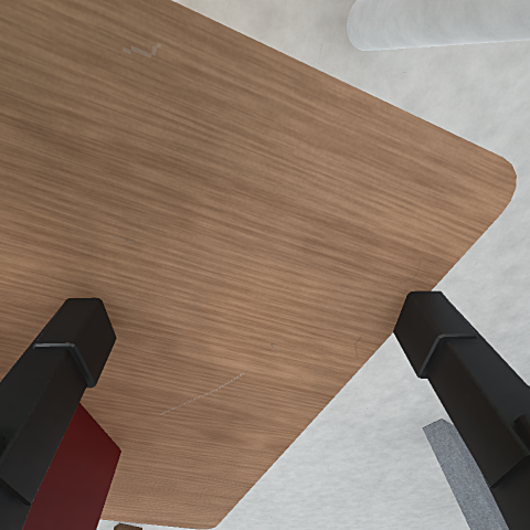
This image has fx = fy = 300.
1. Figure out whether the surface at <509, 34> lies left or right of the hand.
Right, no doubt.
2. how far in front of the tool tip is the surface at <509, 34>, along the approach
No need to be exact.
Around 0.24 m forward.
